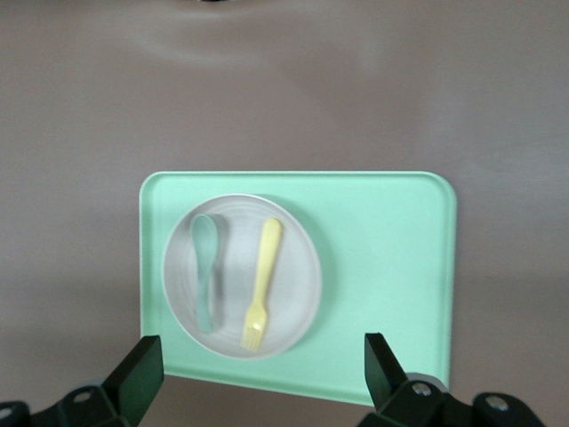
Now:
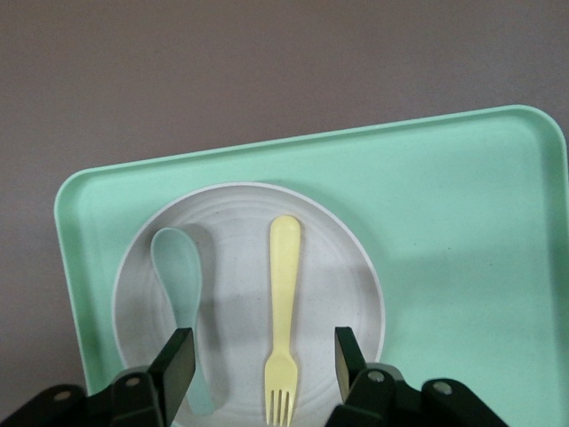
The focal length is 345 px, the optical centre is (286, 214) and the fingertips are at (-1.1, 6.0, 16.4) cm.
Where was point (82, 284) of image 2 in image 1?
[147, 241]
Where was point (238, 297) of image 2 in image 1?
[237, 264]
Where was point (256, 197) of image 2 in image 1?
[257, 204]
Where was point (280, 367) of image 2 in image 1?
[255, 314]
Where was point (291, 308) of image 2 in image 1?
[268, 277]
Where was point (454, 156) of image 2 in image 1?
[385, 197]
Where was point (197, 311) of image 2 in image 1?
[211, 269]
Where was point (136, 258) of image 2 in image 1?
[181, 229]
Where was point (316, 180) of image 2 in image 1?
[296, 199]
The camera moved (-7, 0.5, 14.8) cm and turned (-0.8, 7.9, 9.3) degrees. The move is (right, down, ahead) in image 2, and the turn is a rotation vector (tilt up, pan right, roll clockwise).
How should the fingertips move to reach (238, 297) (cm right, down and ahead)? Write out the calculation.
In image 1: (237, 264)
Lens distortion: small
Without the rotation = (237, 264) rotated by (0.8, -7.9, -9.3) degrees = (196, 272)
Parallax in x = 196 - 238 = -42 px
Pixels from centre = 196 - 286 = -90 px
Depth = (focal length * move right - pixels from centre * move ahead) / parallax = (345 * (-7) - (-90) * 14.8) / (-42) = (-2415 - (-1332)) / (-42) = -1083 / (-42) = 25.8 cm
Right of the camera = (x - centre x) * depth / focal length = (238 - 286) * 25.8 / 345 = -3.6 cm
Down from the camera = (y - centre y) * depth / focal length = (297 - 214) * 25.8 / 345 = 6.2 cm
Offset = (right, down, depth) - fingertips = (-3.6, 6.2, 25.8) - (-1.1, 6.0, 16.4) = (-2.5, 0.2, 9.4) cm
Between the fingers? no
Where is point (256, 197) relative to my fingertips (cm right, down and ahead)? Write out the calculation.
In image 1: (257, 204)
Lens distortion: small
Without the rotation = (257, 204) rotated by (0.8, -7.9, -9.3) degrees = (207, 208)
Parallax in x = 207 - 256 = -49 px
Pixels from centre = 207 - 286 = -79 px
Depth = (focal length * move right - pixels from centre * move ahead) / parallax = (345 * (-7) - (-79) * 14.8) / (-49) = (-2415 - (-1169.2)) / (-49) = -1245.8 / (-49) = 25.4 cm
Right of the camera = (x - centre x) * depth / focal length = (256 - 286) * 25.4 / 345 = -2.2 cm
Down from the camera = (y - centre y) * depth / focal length = (197 - 214) * 25.4 / 345 = -1.3 cm
Offset = (right, down, depth) - fingertips = (-2.2, -1.3, 25.4) - (-1.1, 6.0, 16.4) = (-1.1, -7.3, 9.0) cm
Between the fingers? no
